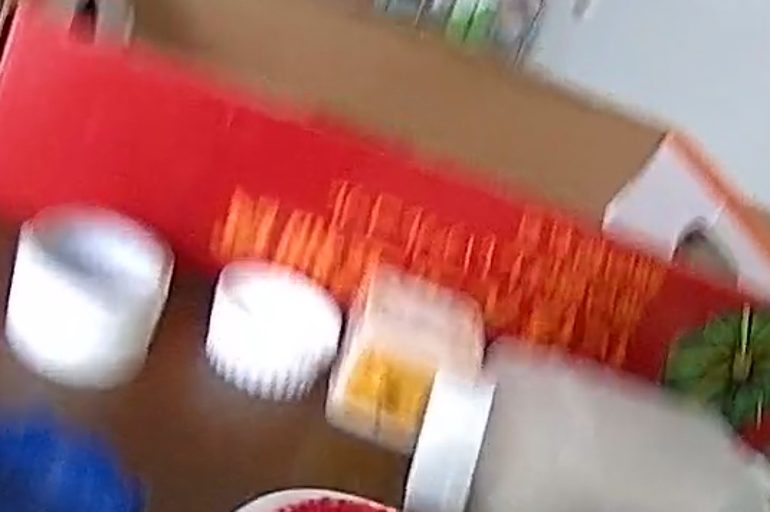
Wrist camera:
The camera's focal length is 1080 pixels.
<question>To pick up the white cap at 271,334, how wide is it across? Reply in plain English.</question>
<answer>From the image, the width of the white cap at 271,334 is estimated at 4.0 centimetres.</answer>
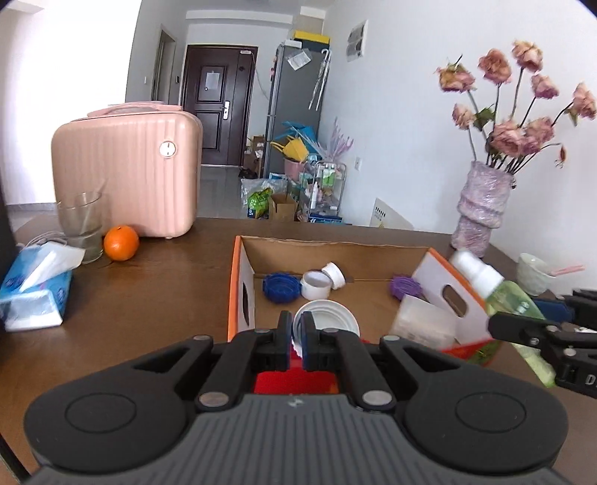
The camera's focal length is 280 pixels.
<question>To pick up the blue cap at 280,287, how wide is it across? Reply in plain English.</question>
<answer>From the image, the width of the blue cap at 280,287 is estimated at 5.2 centimetres.</answer>
